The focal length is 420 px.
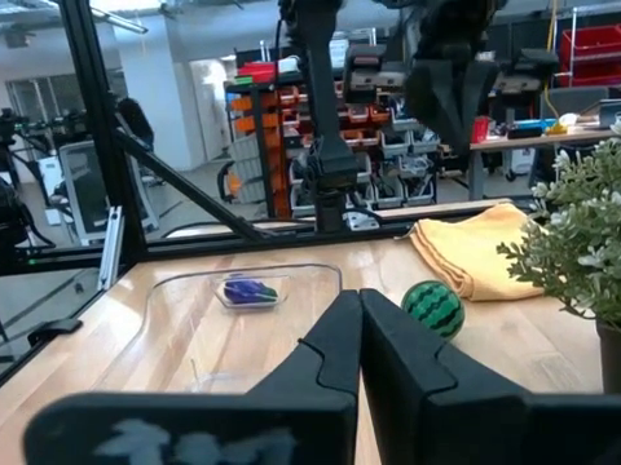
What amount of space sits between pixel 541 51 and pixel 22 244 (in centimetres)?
85.5

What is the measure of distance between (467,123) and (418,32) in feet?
0.315

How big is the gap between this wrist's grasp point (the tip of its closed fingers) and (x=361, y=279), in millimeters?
465

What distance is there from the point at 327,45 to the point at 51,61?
3.996 meters

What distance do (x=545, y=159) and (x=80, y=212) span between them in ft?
9.414

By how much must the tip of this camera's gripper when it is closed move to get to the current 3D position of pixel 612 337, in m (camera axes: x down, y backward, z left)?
(0.051, -0.163, -0.188)

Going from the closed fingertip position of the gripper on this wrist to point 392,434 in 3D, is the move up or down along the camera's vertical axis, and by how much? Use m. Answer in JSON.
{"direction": "down", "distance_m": 0.017}

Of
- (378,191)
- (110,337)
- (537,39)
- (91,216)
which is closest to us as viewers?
(110,337)

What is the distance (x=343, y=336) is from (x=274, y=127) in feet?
7.559

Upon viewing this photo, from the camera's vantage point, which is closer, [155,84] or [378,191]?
[378,191]

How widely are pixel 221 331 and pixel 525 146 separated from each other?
1981mm

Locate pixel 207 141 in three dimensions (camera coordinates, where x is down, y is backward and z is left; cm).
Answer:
(-99.1, -456.8, 111.5)

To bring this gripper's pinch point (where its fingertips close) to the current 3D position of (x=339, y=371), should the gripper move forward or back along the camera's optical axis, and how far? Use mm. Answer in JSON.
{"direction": "back", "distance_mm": 46}

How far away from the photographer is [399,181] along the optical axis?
6.926 ft

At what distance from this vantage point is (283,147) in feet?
7.560

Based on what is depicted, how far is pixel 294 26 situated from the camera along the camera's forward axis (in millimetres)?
643

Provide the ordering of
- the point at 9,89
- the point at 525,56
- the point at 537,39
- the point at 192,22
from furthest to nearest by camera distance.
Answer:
the point at 192,22 > the point at 9,89 > the point at 537,39 > the point at 525,56

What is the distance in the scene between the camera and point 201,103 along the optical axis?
4.455 m

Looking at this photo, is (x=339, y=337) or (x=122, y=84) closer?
(x=339, y=337)

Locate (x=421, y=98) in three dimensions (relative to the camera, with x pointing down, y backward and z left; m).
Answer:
(-0.117, -0.364, -0.097)

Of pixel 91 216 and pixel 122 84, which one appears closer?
pixel 91 216

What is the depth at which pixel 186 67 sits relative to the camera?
434.4cm

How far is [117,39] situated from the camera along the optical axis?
13.935ft

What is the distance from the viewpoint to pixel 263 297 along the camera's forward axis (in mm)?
526

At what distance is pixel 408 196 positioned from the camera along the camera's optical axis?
216.0cm

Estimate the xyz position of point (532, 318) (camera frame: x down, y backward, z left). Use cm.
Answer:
(8.9, -42.9, -23.1)

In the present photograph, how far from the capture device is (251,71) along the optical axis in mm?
2283
